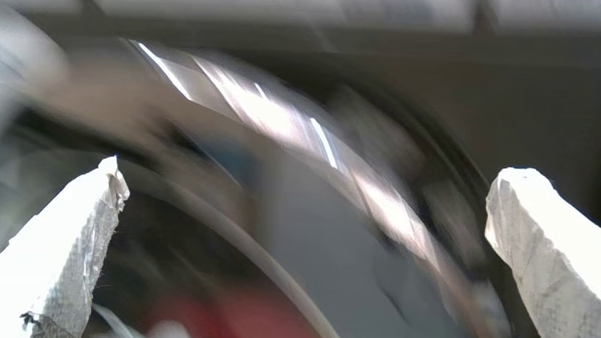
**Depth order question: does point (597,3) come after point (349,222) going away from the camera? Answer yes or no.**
No.

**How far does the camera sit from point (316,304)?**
Approx. 478 mm.

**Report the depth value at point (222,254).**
Approx. 454 mm.

